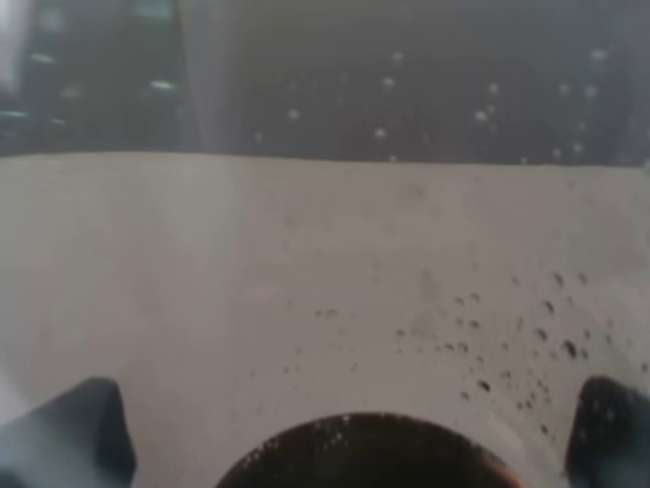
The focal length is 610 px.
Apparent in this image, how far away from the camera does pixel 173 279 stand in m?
0.29

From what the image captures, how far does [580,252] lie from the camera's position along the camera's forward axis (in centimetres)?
28.7

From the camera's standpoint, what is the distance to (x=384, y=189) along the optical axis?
33.4 cm

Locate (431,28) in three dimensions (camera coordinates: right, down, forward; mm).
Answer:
(76, -153, 430)

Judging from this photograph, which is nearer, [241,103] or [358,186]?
[358,186]

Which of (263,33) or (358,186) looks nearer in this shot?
(358,186)

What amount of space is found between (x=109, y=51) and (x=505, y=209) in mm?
361

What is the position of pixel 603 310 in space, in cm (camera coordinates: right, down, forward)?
(11.7, 2.6, 25.8)

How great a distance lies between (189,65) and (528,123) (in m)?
0.27

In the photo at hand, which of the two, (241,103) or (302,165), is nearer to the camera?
(302,165)

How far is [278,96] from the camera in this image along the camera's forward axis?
487mm

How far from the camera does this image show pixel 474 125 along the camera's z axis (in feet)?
1.50

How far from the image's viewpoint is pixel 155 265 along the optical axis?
0.29 m

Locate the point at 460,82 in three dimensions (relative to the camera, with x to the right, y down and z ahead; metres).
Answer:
(0.099, -0.119, 0.444)

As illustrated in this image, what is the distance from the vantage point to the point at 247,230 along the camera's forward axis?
1.026 feet

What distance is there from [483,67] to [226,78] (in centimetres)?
19.9

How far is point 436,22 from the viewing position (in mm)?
428

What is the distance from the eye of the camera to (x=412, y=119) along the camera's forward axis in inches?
18.41

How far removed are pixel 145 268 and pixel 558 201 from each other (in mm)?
210

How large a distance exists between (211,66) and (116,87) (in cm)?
9.3

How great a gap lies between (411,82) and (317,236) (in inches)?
7.83
